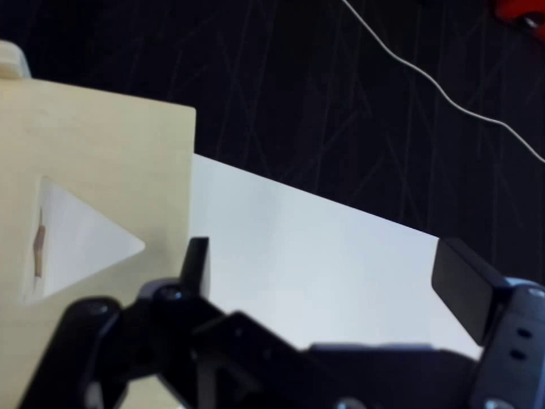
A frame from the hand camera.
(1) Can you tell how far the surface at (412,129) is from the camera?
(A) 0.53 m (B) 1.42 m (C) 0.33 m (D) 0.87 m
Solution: B
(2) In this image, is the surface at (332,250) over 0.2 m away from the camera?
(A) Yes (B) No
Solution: A
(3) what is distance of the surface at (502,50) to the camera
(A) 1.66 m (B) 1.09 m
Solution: A
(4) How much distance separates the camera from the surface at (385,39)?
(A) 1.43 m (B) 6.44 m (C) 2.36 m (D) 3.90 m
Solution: A
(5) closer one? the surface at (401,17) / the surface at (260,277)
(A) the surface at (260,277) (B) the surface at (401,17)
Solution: A
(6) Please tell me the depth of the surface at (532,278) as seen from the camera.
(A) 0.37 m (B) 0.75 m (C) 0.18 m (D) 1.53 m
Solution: D
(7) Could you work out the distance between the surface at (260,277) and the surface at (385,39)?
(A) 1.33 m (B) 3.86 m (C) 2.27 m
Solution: A
